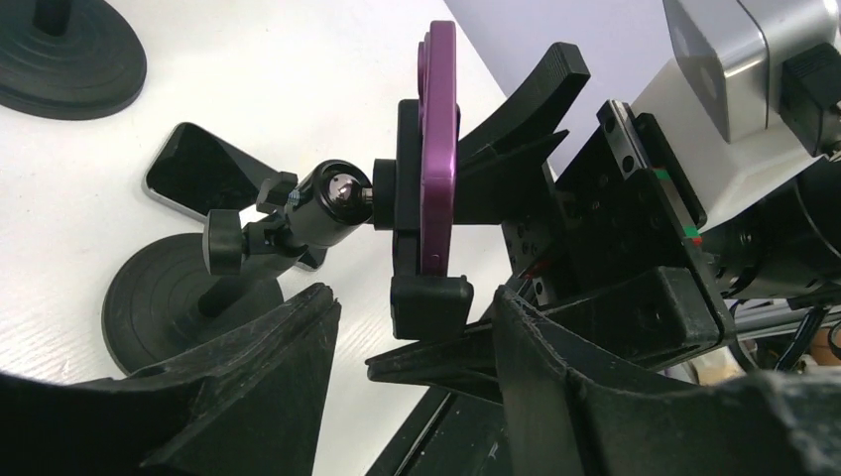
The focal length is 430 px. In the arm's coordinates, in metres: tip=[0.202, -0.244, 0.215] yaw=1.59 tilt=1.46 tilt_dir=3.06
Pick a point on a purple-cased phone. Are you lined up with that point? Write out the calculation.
Purple-cased phone: pixel (436, 50)
Where the gripper would land if lowered vertically: (222, 386)
Error right in the picture ≈ -0.034 m (measured parallel to the ground, though from here the point appears right of the landing spot)
Error up in the picture ≈ 0.045 m
Picture right, in the arm's axes = (cos(yaw), sin(yaw)) = (cos(1.59), sin(1.59)) = (-0.019, 1.000)
Picture up, in the arm's axes = (-sin(yaw), cos(yaw)) = (-1.000, -0.019)
Move = error right × picture right + error up × picture up = -0.034 × (-0.019, 1.000) + 0.045 × (-1.000, -0.019) = (-0.044, -0.035) m
Goal = tip + move = (0.202, -0.244) + (-0.044, -0.035) = (0.158, -0.279) m
Distance to move = √((-0.044)² + (-0.035)²) = 0.056 m
Lined up (within 0.02 m)? 0.056 ≥ 0.02, so no
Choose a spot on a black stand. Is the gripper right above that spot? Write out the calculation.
Black stand: pixel (71, 49)
Where the gripper would land if lowered vertically: (222, 386)
Error right in the picture ≈ -0.153 m
Error up in the picture ≈ 0.193 m
Picture right, in the arm's axes = (cos(yaw), sin(yaw)) = (cos(1.59), sin(1.59)) = (-0.019, 1.000)
Picture up, in the arm's axes = (-sin(yaw), cos(yaw)) = (-1.000, -0.019)
Move = error right × picture right + error up × picture up = -0.153 × (-0.019, 1.000) + 0.193 × (-1.000, -0.019) = (-0.190, -0.157) m
Goal = tip + move = (0.202, -0.244) + (-0.190, -0.157) = (0.012, -0.401) m
Distance to move = √((-0.190)² + (-0.157)²) = 0.246 m
Lined up (within 0.02 m)? 0.246 ≥ 0.02, so no
